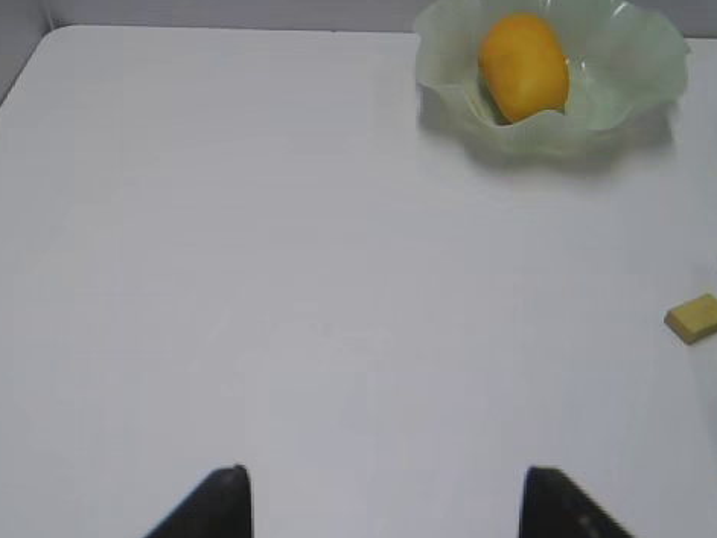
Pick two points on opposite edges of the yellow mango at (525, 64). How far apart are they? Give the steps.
Actual size ≈ 6.1 cm
Opposite edges: (483, 76), (563, 55)
Size in pixels = √((563 - 483)² + (76 - 55)²) = 83 px
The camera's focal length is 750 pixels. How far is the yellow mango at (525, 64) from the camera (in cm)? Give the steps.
Depth = focal length · actual size / size in pixels = 750 · 6.1 / 83 = 55.1 cm
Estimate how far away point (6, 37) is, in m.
0.611
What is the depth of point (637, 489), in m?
0.383
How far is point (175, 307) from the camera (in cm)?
46.1
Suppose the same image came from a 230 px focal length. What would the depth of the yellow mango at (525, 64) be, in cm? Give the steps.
Depth = focal length · actual size / size in pixels = 230 · 6.1 / 83 = 16.9 cm
